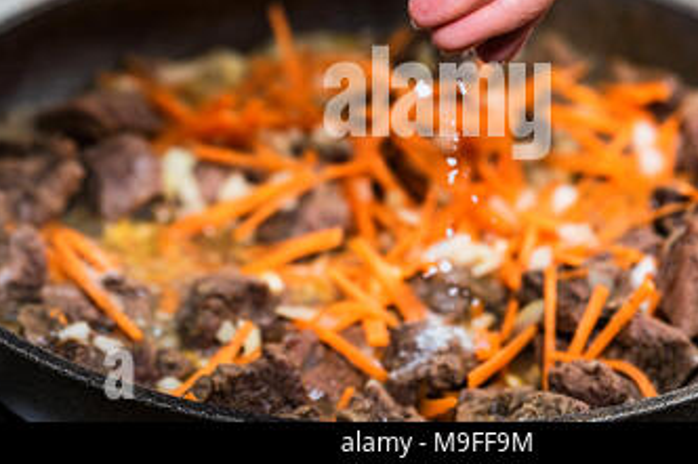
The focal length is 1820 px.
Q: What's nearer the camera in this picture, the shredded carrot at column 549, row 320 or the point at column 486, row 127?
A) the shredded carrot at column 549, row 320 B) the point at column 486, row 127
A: A)
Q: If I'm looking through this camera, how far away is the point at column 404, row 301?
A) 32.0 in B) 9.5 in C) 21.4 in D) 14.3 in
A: C)
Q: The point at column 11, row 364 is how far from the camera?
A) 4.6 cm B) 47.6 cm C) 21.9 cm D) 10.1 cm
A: B)
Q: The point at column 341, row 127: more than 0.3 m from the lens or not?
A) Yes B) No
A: A)
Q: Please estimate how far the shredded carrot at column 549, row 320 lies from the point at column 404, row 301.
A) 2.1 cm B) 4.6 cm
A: B)
